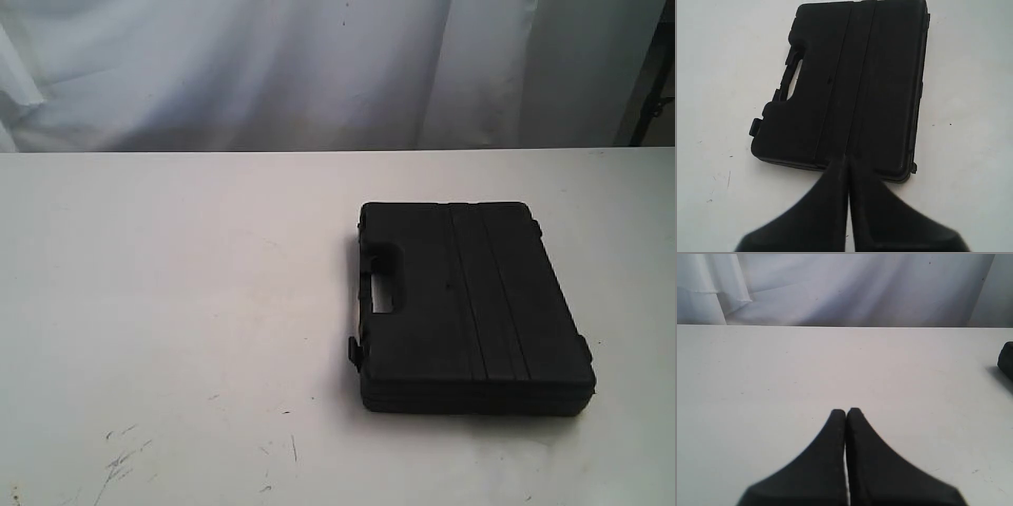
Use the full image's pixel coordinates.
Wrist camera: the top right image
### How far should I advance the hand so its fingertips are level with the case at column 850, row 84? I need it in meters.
0.25 m

